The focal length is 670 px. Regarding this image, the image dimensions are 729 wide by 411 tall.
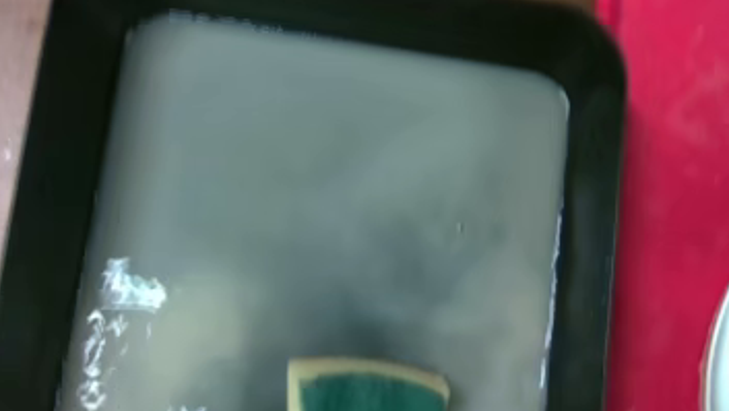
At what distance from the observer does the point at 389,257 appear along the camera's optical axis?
0.249 meters

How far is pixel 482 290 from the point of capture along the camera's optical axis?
246 millimetres

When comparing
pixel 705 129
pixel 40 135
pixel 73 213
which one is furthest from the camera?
pixel 705 129

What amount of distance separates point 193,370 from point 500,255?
0.388 feet

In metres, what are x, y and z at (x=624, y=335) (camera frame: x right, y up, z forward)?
(0.099, -0.049, 0.243)

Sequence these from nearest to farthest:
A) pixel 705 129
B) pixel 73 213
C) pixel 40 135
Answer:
1. pixel 40 135
2. pixel 73 213
3. pixel 705 129

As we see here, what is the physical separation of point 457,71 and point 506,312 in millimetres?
95

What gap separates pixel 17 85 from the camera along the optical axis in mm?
265

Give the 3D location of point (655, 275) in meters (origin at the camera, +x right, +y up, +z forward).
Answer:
(0.113, -0.027, 0.248)

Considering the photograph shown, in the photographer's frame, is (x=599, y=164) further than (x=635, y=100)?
No

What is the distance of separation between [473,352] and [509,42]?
116mm

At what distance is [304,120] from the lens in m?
0.259

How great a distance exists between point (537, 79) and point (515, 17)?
3.5 centimetres

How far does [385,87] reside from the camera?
262 millimetres

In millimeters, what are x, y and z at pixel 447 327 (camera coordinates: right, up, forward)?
(31, -45, 243)

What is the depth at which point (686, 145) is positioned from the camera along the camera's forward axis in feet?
0.847

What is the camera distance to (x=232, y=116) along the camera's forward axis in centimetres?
25.9

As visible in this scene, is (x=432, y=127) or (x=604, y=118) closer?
(x=604, y=118)

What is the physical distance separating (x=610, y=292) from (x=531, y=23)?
9.9cm

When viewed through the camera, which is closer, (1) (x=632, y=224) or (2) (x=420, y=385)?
(2) (x=420, y=385)

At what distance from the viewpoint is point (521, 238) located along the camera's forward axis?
25.0 centimetres

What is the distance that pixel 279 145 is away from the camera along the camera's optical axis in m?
0.257
